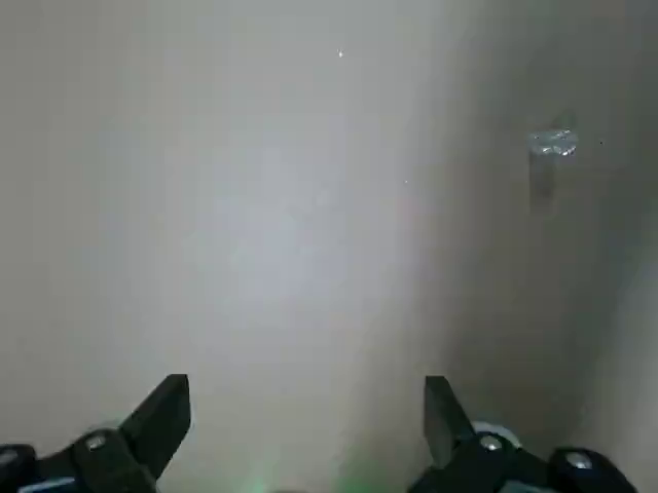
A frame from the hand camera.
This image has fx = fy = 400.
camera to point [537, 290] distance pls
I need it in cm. 57.9cm
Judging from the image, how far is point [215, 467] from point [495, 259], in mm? 604mm
